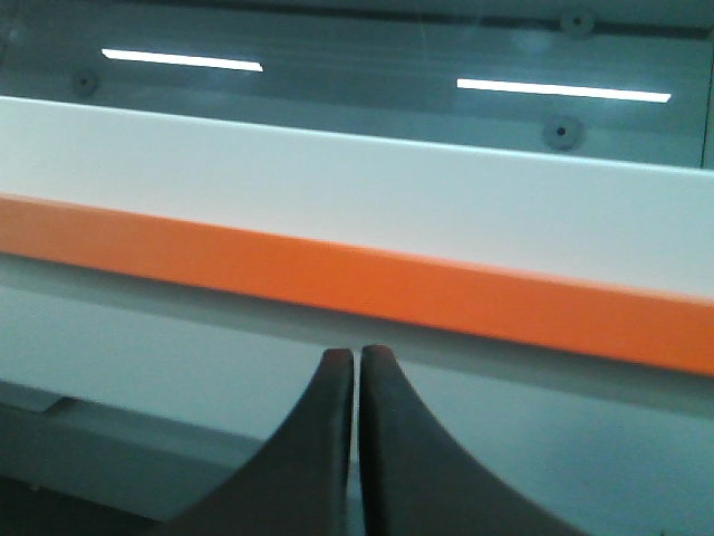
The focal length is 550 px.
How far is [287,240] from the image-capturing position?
0.23 m

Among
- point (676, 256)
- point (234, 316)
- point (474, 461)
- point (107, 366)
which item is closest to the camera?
point (474, 461)

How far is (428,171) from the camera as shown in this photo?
0.24m

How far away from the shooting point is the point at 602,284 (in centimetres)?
20.7

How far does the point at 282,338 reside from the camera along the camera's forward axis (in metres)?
0.26

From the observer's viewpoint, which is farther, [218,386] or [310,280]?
[218,386]

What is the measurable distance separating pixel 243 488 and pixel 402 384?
3.9cm

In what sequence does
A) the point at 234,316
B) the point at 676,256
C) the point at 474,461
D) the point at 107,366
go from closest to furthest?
the point at 474,461, the point at 676,256, the point at 234,316, the point at 107,366

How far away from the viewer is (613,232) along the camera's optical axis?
227mm

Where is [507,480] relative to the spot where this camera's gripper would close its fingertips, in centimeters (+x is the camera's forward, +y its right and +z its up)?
(1.5, 3.6, -2.6)

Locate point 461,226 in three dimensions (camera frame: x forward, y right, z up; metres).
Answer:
(0.236, 0.044, 0.010)

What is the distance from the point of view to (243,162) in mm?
253

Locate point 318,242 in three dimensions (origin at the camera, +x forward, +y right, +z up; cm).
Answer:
(22.9, -1.7, 0.3)

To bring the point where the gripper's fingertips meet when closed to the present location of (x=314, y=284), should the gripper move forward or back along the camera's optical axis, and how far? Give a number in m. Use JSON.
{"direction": "forward", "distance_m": 0.105}

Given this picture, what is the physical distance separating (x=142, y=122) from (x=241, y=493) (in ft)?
0.77

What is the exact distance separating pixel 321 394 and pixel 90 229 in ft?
0.65

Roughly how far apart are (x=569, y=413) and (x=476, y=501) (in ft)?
0.64

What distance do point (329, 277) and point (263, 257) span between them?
0.096ft

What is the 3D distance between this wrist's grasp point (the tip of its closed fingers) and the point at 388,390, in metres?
0.03

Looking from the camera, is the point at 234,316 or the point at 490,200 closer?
the point at 490,200

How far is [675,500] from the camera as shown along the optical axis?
0.782 ft

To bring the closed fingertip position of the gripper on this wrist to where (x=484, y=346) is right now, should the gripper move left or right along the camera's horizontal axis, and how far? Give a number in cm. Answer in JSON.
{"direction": "right", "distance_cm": 5.4}

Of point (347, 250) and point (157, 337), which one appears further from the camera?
point (157, 337)

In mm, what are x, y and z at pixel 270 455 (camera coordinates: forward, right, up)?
(76, -12, -28)

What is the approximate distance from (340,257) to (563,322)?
0.290 ft

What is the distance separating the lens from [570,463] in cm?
24.5

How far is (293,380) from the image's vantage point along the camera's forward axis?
0.873 feet
